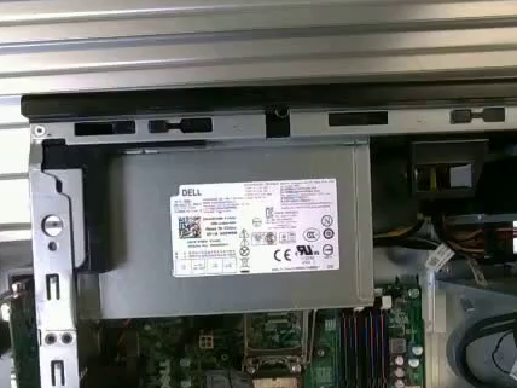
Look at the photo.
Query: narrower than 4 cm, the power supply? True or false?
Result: false
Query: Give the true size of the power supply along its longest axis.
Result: 12.2 cm
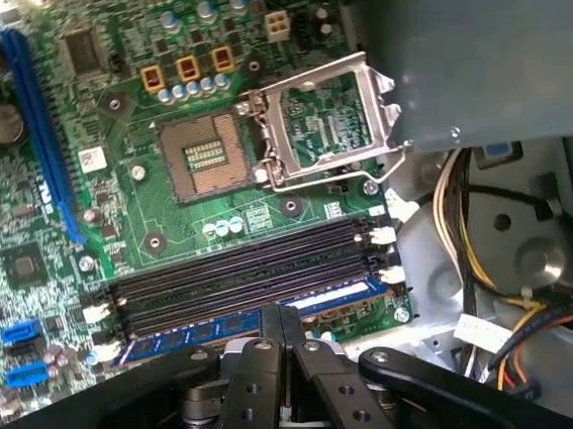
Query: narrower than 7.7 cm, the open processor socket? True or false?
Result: true
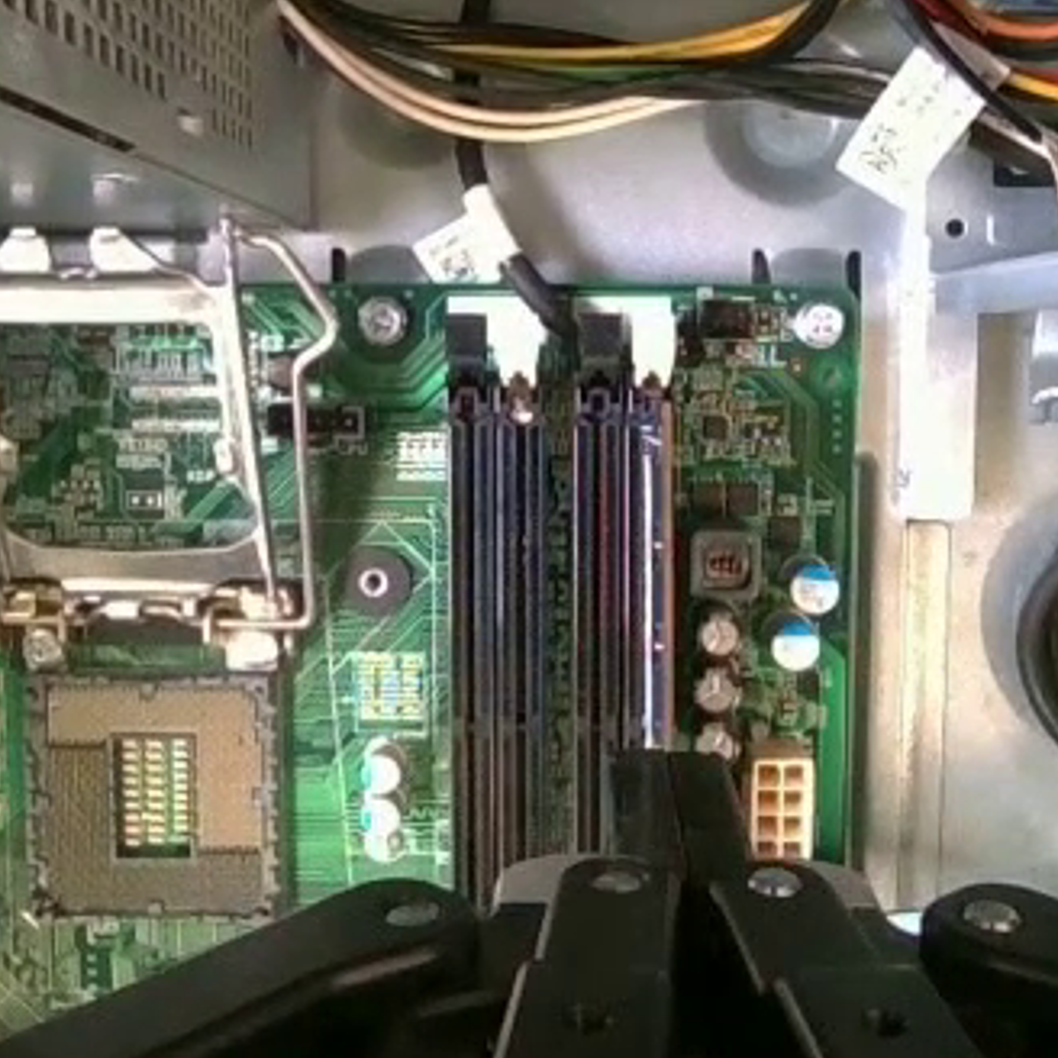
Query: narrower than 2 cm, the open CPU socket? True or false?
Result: false
